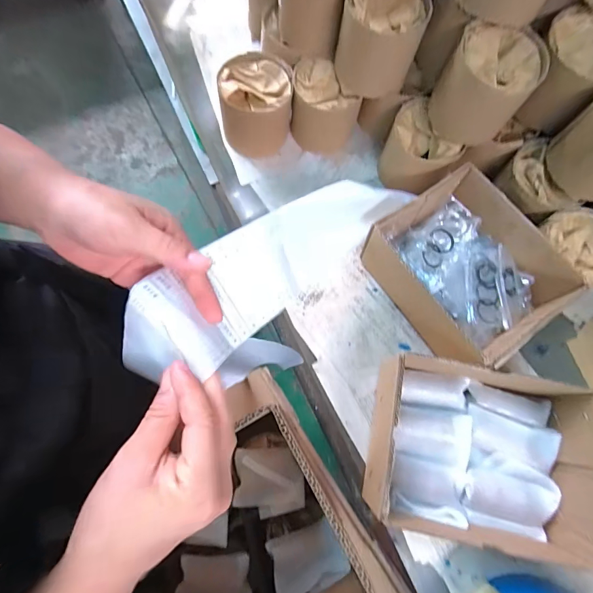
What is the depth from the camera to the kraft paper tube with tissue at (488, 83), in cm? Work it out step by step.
Edges: (521, 28), (460, 145)
Actual size parallel to the image plane ≈ 15.0 cm
Size in pixels = sqrt((521 - 460)^2 + (145 - 28)^2) = 132 px
Focal length ≈ 360 px
Depth = focal length * actual size / size in pixels = 360 * 15.0 / 132 = 40.9 cm
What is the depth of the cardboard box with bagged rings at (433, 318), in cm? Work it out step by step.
Edges: (407, 204), (527, 343)
Actual size parallel to the image plane ≈ 21.4 cm
Size in pixels = sqrt((527 - 407)^2 + (343 - 204)^2) = 184 px
Depth = focal length * actual size / size in pixels = 360 * 21.4 / 184 = 41.9 cm
